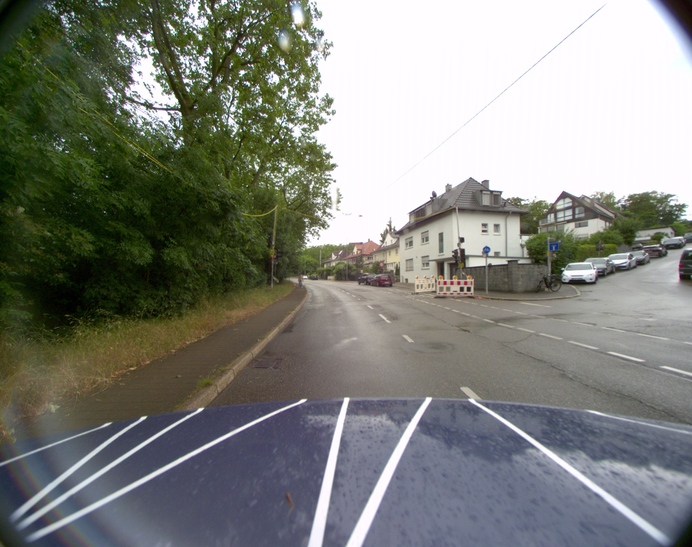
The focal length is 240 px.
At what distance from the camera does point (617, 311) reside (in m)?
8.94

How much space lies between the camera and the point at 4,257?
11.3ft

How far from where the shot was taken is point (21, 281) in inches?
142

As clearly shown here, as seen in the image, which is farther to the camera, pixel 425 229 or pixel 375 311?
pixel 425 229

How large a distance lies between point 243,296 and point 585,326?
1216 centimetres

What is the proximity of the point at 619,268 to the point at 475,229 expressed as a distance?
45.0 ft

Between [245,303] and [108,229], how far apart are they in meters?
5.52

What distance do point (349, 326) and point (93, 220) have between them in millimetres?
6574

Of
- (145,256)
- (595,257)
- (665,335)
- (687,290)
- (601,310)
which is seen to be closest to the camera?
(145,256)

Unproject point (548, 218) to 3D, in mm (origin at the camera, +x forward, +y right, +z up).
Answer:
(54772, 45400, 12890)

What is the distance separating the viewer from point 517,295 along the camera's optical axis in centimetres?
1407

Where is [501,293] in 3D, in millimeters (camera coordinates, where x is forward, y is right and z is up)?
(15053, 9527, -1094)

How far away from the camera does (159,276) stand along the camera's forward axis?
6.82 m

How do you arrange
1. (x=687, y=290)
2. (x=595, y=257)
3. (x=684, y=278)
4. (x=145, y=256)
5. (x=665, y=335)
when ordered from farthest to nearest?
(x=595, y=257) > (x=684, y=278) > (x=687, y=290) > (x=665, y=335) > (x=145, y=256)

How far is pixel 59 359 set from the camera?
12.5 feet

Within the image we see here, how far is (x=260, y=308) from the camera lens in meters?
10.3

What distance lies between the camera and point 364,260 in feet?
200

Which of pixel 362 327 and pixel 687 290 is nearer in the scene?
pixel 362 327

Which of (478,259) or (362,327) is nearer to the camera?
(362,327)

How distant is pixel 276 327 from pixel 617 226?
5078 centimetres

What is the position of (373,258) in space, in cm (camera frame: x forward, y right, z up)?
(6097, 668, 438)

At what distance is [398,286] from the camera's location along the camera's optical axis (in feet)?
89.3

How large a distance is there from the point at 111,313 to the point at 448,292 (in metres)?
17.6
